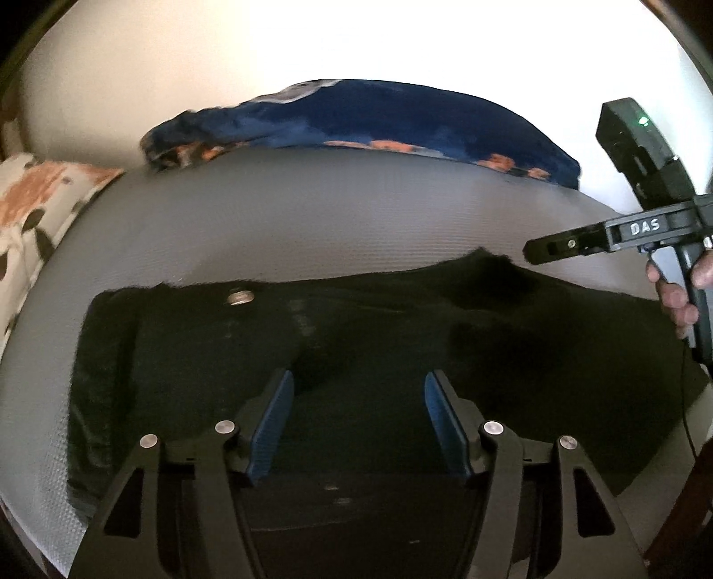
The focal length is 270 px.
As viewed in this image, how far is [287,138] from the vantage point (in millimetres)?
336

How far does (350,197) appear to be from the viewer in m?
0.276

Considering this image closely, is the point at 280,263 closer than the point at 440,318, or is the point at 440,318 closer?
the point at 440,318

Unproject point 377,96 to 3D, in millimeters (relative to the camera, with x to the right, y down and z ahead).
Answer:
(28, -282, 303)

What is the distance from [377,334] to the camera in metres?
0.153

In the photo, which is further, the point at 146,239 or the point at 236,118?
the point at 236,118

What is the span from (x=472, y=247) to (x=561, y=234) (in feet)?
0.314

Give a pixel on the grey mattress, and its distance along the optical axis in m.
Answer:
(312, 214), 0.252 m

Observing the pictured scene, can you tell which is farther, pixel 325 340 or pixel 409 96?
pixel 409 96

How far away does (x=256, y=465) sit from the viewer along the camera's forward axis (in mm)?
66

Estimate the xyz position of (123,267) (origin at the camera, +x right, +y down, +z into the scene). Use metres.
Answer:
(-0.231, -0.033, 0.198)

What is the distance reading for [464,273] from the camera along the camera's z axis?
0.204 metres

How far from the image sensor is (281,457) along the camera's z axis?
11.4 cm

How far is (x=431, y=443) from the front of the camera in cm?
12.3

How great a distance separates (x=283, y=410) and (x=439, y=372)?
6.4 centimetres

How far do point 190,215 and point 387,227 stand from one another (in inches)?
8.25

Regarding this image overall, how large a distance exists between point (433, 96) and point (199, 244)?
0.370 m

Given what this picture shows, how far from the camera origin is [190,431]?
0.326 ft
